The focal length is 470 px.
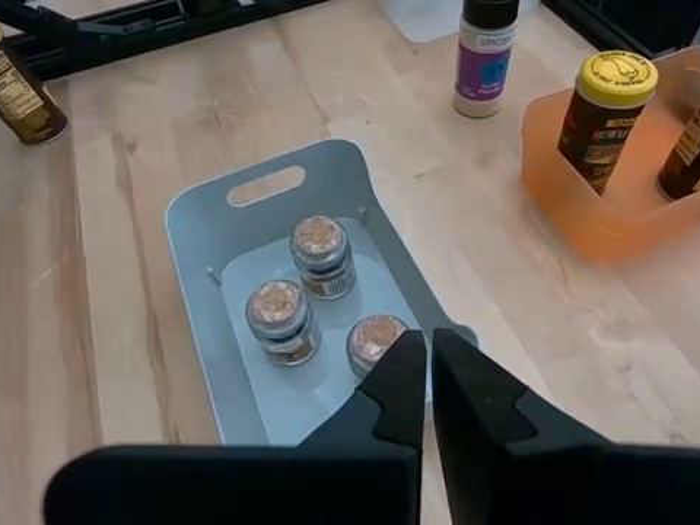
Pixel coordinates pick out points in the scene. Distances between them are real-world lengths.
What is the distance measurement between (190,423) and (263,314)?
0.096 meters

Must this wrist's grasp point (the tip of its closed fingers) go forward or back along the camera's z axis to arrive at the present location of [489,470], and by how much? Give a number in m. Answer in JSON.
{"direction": "back", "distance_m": 0.048}

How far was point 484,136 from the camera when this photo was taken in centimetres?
43.0

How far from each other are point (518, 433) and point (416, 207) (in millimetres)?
343

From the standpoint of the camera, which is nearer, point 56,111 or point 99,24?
point 56,111

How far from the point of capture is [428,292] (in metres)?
0.293

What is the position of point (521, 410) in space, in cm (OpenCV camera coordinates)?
(2.4, 2.1, 6.5)

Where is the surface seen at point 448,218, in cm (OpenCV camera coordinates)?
(8.1, -3.6, 38.4)

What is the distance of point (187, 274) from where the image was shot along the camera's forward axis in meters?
0.296

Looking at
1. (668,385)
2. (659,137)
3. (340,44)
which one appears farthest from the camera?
(340,44)

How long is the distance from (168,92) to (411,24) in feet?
0.919

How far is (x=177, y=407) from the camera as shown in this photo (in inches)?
12.66

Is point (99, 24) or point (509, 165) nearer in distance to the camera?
point (509, 165)

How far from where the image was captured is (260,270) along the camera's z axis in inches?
14.65

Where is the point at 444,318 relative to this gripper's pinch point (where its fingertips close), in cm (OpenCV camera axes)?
(3.9, 1.5, 17.3)

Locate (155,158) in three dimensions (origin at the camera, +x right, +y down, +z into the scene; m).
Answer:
(-0.183, -0.098, 0.456)

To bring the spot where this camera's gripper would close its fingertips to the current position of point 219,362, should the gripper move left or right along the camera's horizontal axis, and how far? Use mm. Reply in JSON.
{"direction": "left", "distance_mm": 93}

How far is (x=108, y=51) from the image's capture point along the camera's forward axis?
1.774ft

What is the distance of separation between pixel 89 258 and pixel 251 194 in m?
0.142

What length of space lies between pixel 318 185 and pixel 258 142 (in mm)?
131

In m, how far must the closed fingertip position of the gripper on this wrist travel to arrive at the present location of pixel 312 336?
0.214

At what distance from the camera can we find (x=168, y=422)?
1.039ft

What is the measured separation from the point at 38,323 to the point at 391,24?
46.2cm

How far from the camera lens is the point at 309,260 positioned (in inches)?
12.20

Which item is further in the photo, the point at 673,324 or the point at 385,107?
the point at 385,107

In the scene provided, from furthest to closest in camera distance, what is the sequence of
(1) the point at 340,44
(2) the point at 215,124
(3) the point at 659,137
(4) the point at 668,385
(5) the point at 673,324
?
(1) the point at 340,44, (2) the point at 215,124, (3) the point at 659,137, (5) the point at 673,324, (4) the point at 668,385

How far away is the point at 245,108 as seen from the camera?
1.589ft
